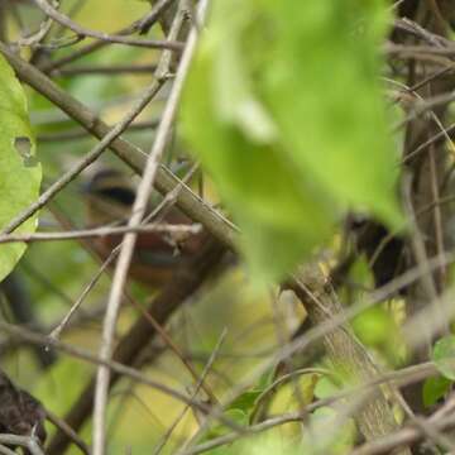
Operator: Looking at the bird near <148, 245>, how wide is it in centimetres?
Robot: 5.1 cm.
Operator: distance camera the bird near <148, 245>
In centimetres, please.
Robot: 118.0 cm.
